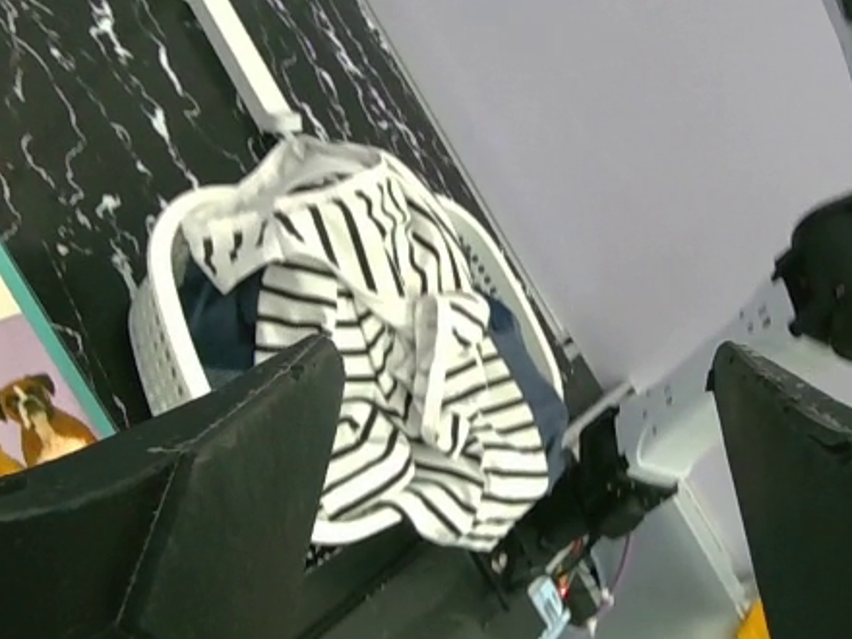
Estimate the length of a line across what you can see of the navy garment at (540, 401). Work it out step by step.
Actual size ≈ 14.3 cm
Edges: (499, 301), (565, 460)
Size in pixels = √((565 − 499)² + (460 − 301)²) = 172 px
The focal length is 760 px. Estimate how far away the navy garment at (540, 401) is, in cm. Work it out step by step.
Depth = focal length × actual size / size in pixels = 760 × 14.3 / 172 = 63.2 cm
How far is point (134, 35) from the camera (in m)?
0.628
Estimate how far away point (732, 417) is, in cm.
13.3
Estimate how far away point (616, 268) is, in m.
0.966
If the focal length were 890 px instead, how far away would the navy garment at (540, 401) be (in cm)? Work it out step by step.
Depth = focal length × actual size / size in pixels = 890 × 14.3 / 172 = 74.0 cm
